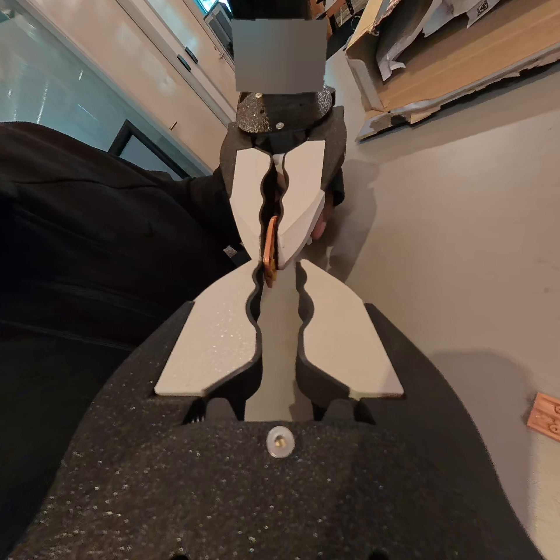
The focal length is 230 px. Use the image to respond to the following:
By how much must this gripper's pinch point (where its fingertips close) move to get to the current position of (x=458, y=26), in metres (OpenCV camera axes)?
(0.219, -0.301, 0.144)

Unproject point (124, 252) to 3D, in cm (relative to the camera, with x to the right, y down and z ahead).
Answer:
(-15.2, -2.7, 22.9)

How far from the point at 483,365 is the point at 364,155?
254 millimetres

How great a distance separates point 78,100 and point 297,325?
2.71 metres

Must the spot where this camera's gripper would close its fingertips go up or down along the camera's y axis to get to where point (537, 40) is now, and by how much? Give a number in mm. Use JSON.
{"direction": "up", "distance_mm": 200}

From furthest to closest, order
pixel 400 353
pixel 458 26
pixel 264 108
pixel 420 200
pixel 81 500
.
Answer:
pixel 458 26
pixel 420 200
pixel 264 108
pixel 400 353
pixel 81 500

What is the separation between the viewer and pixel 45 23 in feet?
4.97

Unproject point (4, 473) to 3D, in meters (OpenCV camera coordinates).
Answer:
(-0.159, 0.112, 0.135)

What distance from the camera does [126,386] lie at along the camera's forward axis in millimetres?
63

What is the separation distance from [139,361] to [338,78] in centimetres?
58.0

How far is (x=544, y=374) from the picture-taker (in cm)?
11.5

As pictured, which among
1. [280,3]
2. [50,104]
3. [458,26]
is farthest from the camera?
[50,104]

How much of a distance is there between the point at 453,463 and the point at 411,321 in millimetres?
127

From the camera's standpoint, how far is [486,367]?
0.13 meters

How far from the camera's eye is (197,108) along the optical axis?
2589 millimetres

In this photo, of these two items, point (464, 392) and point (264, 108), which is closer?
point (464, 392)

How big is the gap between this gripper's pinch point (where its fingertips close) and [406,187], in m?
0.16

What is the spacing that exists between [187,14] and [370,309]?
14.427 feet

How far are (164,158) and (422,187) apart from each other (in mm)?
690

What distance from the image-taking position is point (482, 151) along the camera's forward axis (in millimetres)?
192

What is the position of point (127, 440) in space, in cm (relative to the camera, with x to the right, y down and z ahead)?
(-3.4, 3.6, 5.3)

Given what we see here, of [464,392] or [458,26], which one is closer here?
[464,392]

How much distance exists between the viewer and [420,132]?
0.25 meters

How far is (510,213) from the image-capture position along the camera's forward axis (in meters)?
0.16

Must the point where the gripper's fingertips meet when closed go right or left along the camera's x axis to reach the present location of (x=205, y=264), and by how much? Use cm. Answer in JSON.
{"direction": "left", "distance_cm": 9.5}

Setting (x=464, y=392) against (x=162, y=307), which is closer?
(x=464, y=392)

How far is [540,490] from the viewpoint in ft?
0.33
